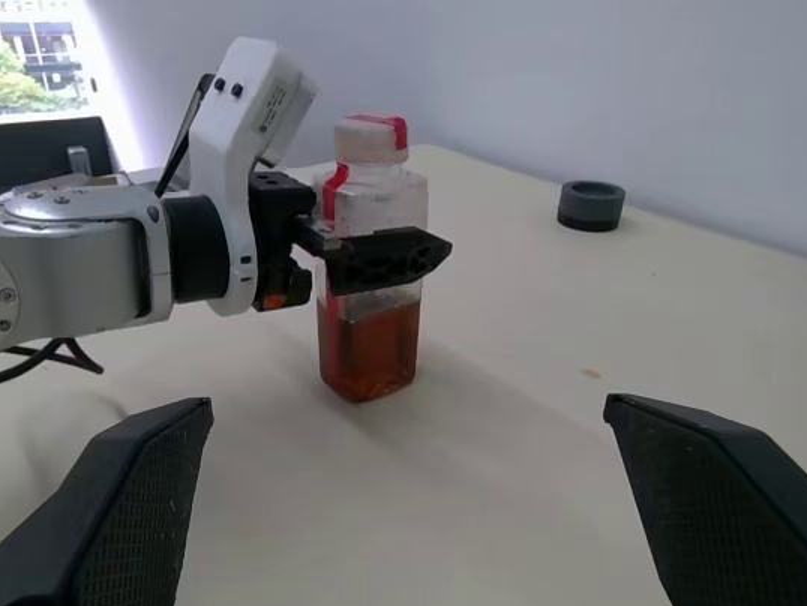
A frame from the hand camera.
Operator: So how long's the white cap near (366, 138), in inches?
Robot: About 1.4 inches.
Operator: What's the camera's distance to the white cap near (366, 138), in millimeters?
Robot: Somewhere near 283 millimeters.
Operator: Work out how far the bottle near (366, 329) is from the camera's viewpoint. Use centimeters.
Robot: 33.3 centimeters.
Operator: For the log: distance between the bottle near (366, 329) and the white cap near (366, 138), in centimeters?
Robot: ~10.2 centimeters
